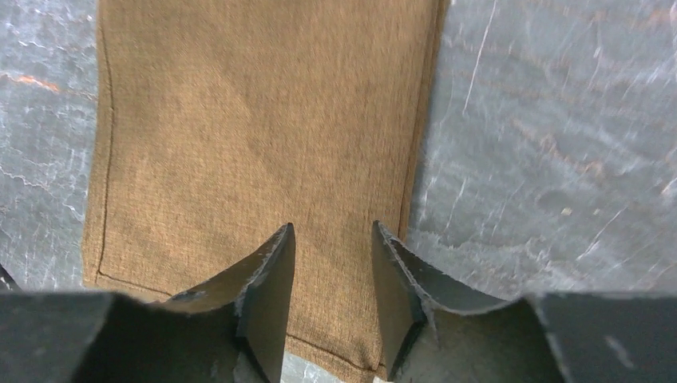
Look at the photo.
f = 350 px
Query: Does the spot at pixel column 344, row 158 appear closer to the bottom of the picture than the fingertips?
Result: No.
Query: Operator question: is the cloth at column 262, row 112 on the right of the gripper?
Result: No
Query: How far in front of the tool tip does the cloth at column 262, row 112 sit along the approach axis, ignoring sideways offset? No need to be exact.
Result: The along-axis distance from the fingertips to the cloth at column 262, row 112 works out to 0.09 m.
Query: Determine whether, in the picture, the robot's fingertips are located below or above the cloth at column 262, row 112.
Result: The robot's fingertips appear below the cloth at column 262, row 112 in the picture.
